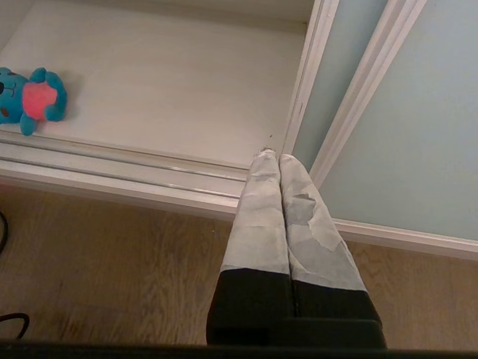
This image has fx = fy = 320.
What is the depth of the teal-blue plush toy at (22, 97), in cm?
69.1
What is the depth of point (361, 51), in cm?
32.4
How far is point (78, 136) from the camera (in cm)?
71.4
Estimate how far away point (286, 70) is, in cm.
81.9
